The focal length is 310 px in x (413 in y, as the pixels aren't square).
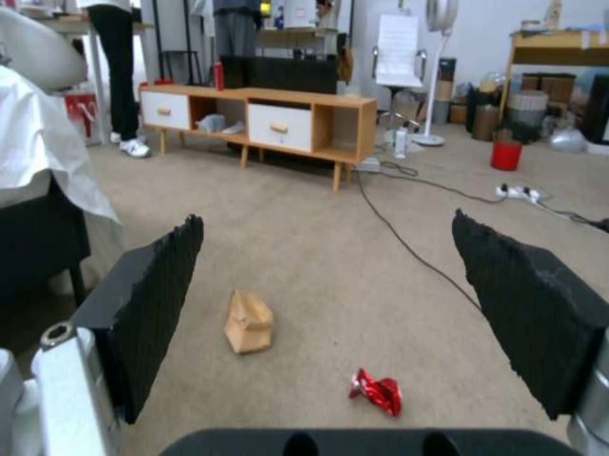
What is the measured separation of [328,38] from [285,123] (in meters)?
1.74

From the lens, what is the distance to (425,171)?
216.9 centimetres

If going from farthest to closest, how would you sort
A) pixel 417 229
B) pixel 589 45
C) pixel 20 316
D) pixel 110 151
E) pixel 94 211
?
pixel 589 45 → pixel 110 151 → pixel 417 229 → pixel 20 316 → pixel 94 211

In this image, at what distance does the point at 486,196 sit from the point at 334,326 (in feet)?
4.54

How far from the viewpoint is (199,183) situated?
72.71 inches

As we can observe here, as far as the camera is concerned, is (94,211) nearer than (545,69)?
Yes

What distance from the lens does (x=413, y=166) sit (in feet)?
7.45

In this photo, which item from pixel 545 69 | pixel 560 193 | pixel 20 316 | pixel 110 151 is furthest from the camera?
pixel 545 69

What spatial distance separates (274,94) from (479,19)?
3.15 meters

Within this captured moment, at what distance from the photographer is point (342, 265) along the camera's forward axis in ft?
3.85

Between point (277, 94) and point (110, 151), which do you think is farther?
point (110, 151)

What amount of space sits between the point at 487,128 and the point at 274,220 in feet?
8.46

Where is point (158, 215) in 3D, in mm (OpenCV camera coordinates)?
(-713, -45, 1480)

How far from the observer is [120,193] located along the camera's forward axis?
168.5 centimetres

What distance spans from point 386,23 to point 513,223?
2548 mm

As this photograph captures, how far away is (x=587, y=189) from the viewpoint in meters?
1.98

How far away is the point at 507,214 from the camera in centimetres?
162.3

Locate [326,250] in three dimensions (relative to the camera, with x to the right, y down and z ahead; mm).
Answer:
(81, 70, 1265)

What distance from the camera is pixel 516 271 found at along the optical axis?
0.09 meters

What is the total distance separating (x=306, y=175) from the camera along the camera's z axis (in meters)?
2.01

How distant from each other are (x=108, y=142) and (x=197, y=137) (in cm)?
70.4

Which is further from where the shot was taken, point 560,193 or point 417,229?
point 560,193

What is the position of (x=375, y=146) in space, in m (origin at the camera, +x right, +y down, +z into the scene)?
(0.601, -0.528, 2.686)
